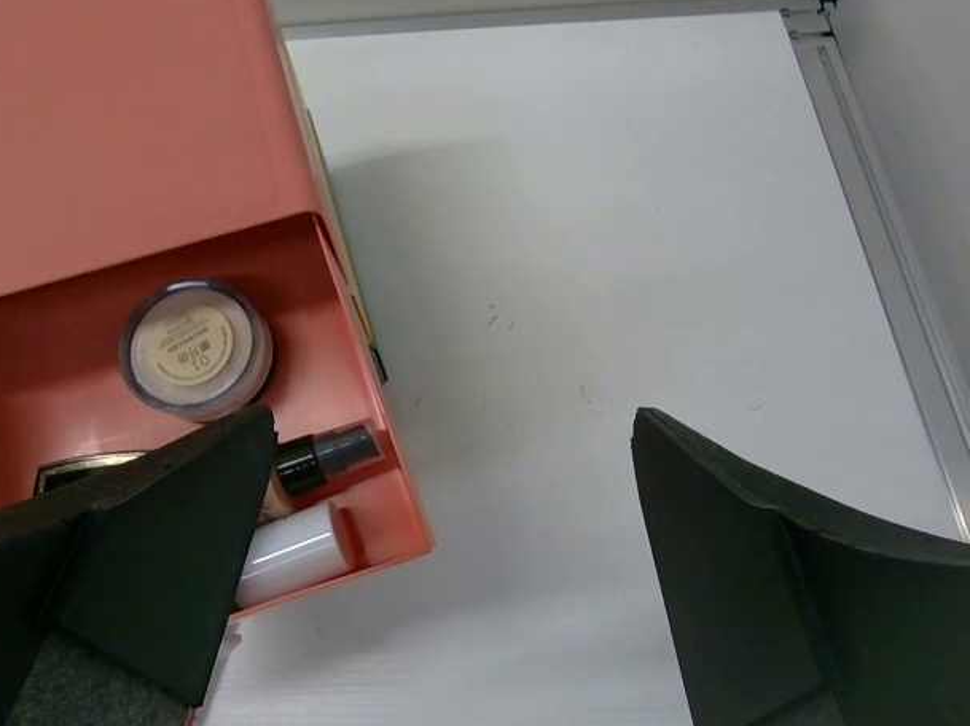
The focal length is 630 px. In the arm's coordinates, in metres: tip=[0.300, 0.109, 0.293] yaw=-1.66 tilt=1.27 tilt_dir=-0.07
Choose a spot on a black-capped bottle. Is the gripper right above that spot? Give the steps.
Black-capped bottle: pixel (324, 451)
Spot straight below the gripper: (489, 540)
Gap right in the picture ≈ -0.063 m
Gap up in the picture ≈ 0.019 m
Picture right, in the arm's axes = (cos(yaw), sin(yaw)) = (cos(-1.66), sin(-1.66)) = (-0.089, -0.996)
Picture up, in the arm's axes = (-sin(yaw), cos(yaw)) = (0.996, -0.089)
Move = gap right · picture right + gap up · picture up = -0.063 · (-0.089, -0.996) + 0.019 · (0.996, -0.089) = (0.025, 0.061) m
Target = tip + move = (0.300, 0.109) + (0.025, 0.061) = (0.325, 0.170) m
Length of the move = √(0.025² + 0.061²) = 0.066 m
Lined up (within 0.02 m)? 0.066 ≥ 0.02, so no
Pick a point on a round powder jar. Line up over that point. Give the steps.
Round powder jar: pixel (196, 347)
Spot straight below the gripper: (489, 540)
Gap right in the picture ≈ -0.122 m
Gap up in the picture ≈ 0.064 m
Picture right, in the arm's axes = (cos(yaw), sin(yaw)) = (cos(-1.66), sin(-1.66)) = (-0.089, -0.996)
Picture up, in the arm's axes = (-sin(yaw), cos(yaw)) = (0.996, -0.089)
Move = gap right · picture right + gap up · picture up = -0.122 · (-0.089, -0.996) + 0.064 · (0.996, -0.089) = (0.075, 0.116) m
Target = tip + move = (0.300, 0.109) + (0.075, 0.116) = (0.375, 0.225) m
Length of the move = √(0.075² + 0.116²) = 0.138 m
Lined up to begin with (within 0.02 m)? 0.138 ≥ 0.02, so no
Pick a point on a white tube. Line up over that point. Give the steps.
White tube: pixel (295, 548)
Spot straight below the gripper: (489, 540)
Gap right in the picture ≈ -0.071 m
Gap up in the picture ≈ -0.019 m
Picture right, in the arm's axes = (cos(yaw), sin(yaw)) = (cos(-1.66), sin(-1.66)) = (-0.089, -0.996)
Picture up, in the arm's axes = (-sin(yaw), cos(yaw)) = (0.996, -0.089)
Move = gap right · picture right + gap up · picture up = -0.071 · (-0.089, -0.996) + (-0.019) · (0.996, -0.089) = (-0.013, 0.072) m
Target = tip + move = (0.300, 0.109) + (-0.013, 0.072) = (0.287, 0.181) m
Length of the move = √((-0.013)² + 0.072²) = 0.073 m
Lined up to begin with (within 0.02 m)? 0.073 ≥ 0.02, so no
